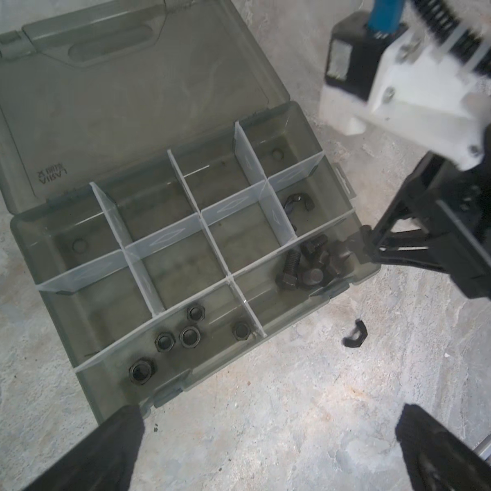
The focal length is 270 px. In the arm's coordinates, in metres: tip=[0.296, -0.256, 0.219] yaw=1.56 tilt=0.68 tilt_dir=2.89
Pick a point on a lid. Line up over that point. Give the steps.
Lid: pixel (110, 82)
Spot straight below the gripper: (238, 348)
Error right in the image ≈ -0.148 m
Error up in the image ≈ 0.273 m
Image right, in the arm's axes = (cos(yaw), sin(yaw)) = (cos(1.56), sin(1.56)) = (0.011, 1.000)
Image up, in the arm's axes = (-sin(yaw), cos(yaw)) = (-1.000, 0.011)
Move = error right × image right + error up × image up = -0.148 × (0.011, 1.000) + 0.273 × (-1.000, 0.011) = (-0.275, -0.145) m
Target = tip + move = (0.296, -0.256) + (-0.275, -0.145) = (0.021, -0.401) m
Distance to move = √((-0.275)² + (-0.145)²) = 0.311 m
Lined up already (within 0.02 m)? 0.311 ≥ 0.02, so no
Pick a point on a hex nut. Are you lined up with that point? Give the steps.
Hex nut: pixel (143, 367)
Spot straight below the gripper: (238, 348)
Error right in the image ≈ -0.092 m
Error up in the image ≈ -0.017 m
Image right, in the arm's axes = (cos(yaw), sin(yaw)) = (cos(1.56), sin(1.56)) = (0.011, 1.000)
Image up, in the arm's axes = (-sin(yaw), cos(yaw)) = (-1.000, 0.011)
Move = error right × image right + error up × image up = -0.092 × (0.011, 1.000) + (-0.017) × (-1.000, 0.011) = (0.016, -0.092) m
Target = tip + move = (0.296, -0.256) + (0.016, -0.092) = (0.312, -0.348) m
Distance to move = √(0.016² + (-0.092)²) = 0.093 m
Lined up (within 0.02 m)? 0.093 ≥ 0.02, so no
